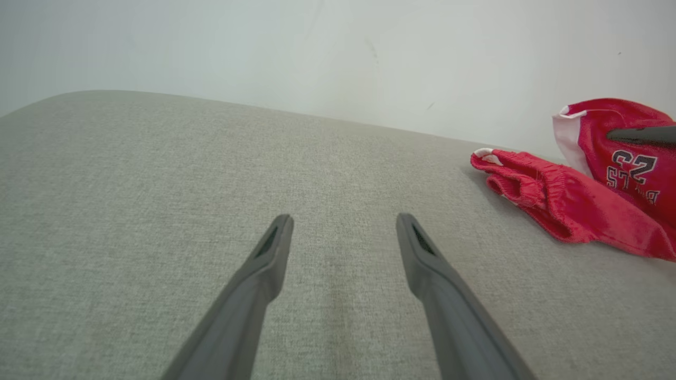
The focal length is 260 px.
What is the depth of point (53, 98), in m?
0.30
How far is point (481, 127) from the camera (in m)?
0.61
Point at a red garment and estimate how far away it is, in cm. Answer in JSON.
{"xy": [583, 212], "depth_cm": 21.5}
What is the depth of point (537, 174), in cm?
22.8
